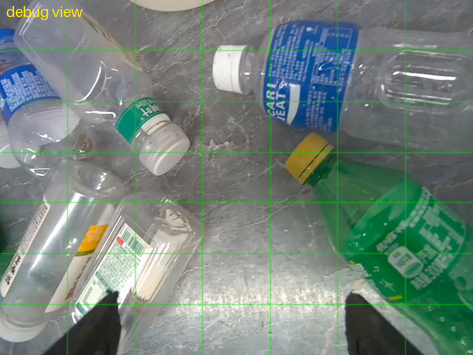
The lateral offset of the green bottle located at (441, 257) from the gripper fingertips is 10 centimeters right.
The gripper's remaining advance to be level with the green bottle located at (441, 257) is 3 centimeters.
